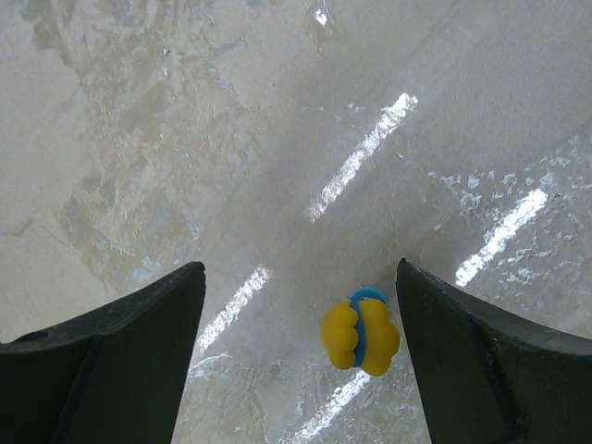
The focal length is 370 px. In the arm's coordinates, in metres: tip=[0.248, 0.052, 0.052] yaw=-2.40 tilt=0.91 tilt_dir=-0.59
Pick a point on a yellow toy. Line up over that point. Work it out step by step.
Yellow toy: pixel (361, 338)
Where the gripper would land: (323, 262)
Error right in the picture ≈ 0.026 m
Error up in the picture ≈ -0.025 m
Picture right, in the arm's axes = (cos(yaw), sin(yaw)) = (cos(-2.40), sin(-2.40)) = (-0.737, -0.675)
Picture up, in the arm's axes = (-sin(yaw), cos(yaw)) = (0.675, -0.737)
Move = error right × picture right + error up × picture up = 0.026 × (-0.737, -0.675) + (-0.025) × (0.675, -0.737) = (-0.036, 0.001) m
Goal = tip + move = (0.248, 0.052) + (-0.036, 0.001) = (0.212, 0.053) m
Distance to move = √((-0.036)² + 0.001²) = 0.036 m
Lined up before the move (within 0.02 m)? 0.036 ≥ 0.02, so no
